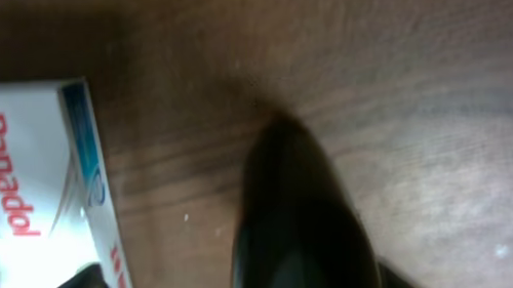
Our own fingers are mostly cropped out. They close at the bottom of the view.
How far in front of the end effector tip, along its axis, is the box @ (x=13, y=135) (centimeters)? 3.2 centimeters
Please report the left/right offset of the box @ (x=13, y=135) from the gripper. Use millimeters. left 70 millimeters
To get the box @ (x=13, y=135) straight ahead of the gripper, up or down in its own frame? up
